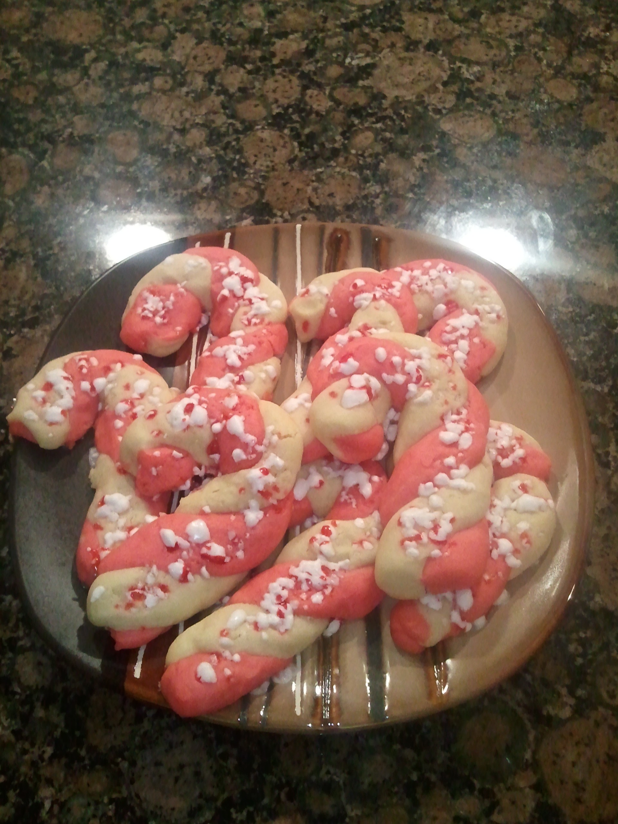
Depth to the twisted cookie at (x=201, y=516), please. roughly 0.327 m
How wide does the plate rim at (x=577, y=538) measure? roughly 0.216 m
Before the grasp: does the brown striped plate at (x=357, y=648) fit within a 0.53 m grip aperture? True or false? true
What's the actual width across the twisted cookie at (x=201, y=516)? roughly 0.062 m
